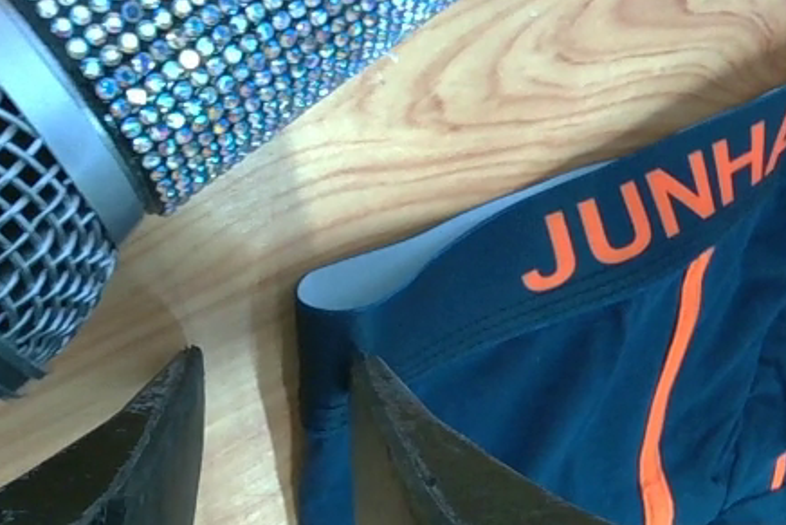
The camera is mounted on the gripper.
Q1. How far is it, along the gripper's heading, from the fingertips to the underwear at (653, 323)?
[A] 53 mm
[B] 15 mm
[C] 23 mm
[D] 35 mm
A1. D

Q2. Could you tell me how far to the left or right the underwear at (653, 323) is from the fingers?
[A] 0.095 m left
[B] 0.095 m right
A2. B

